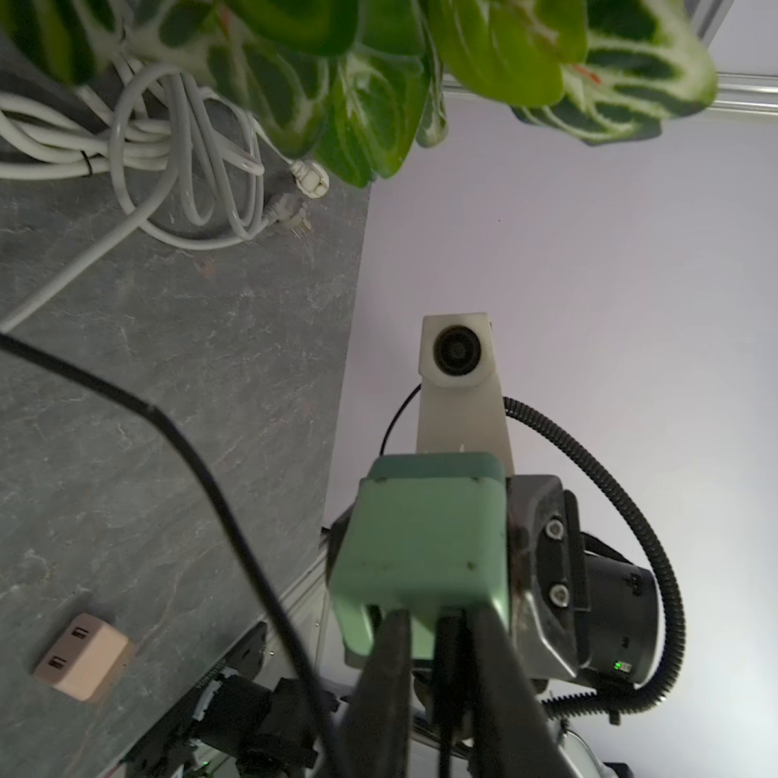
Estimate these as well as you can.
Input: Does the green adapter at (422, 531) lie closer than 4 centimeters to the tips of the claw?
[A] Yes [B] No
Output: [A] Yes
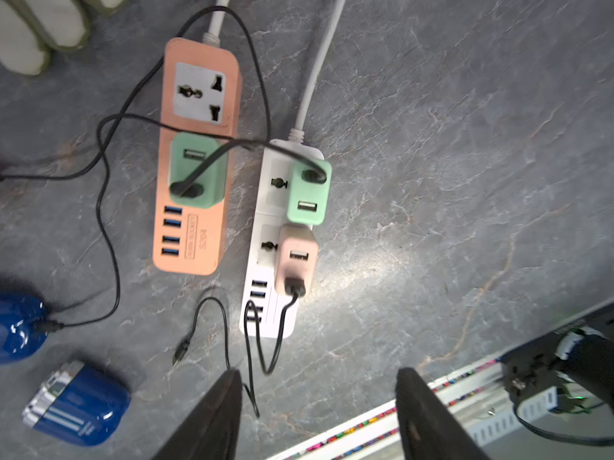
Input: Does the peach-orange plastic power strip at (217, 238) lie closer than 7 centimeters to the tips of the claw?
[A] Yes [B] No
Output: [B] No
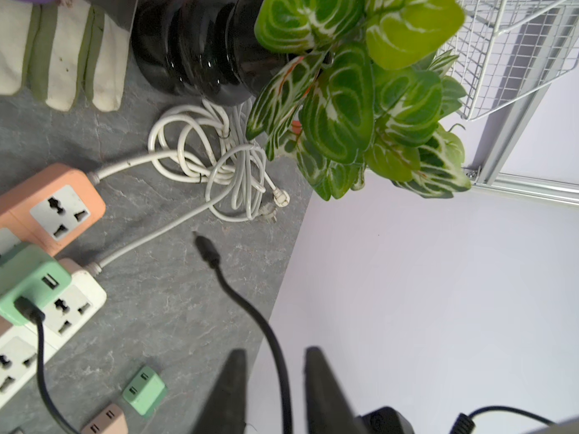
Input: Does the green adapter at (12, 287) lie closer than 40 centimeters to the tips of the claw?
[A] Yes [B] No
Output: [A] Yes
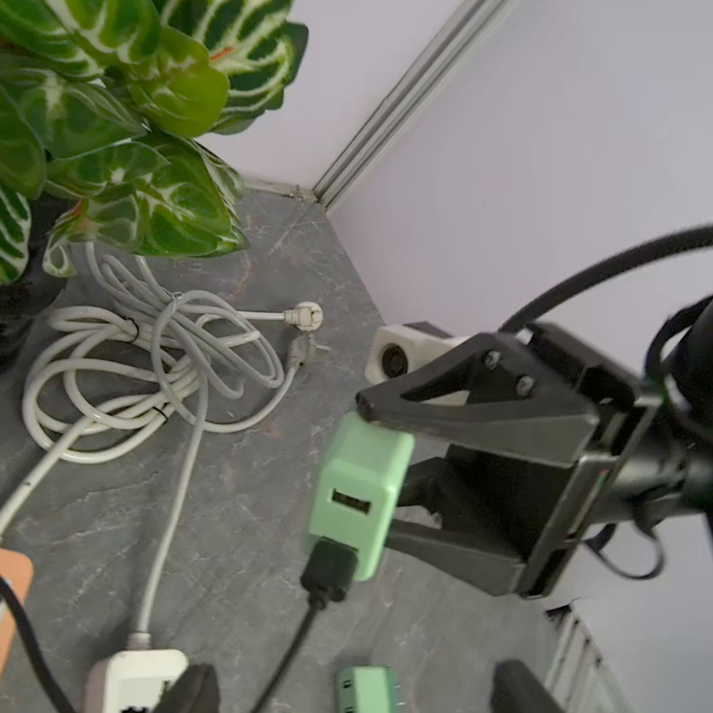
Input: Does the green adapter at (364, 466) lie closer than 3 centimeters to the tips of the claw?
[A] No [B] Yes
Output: [A] No
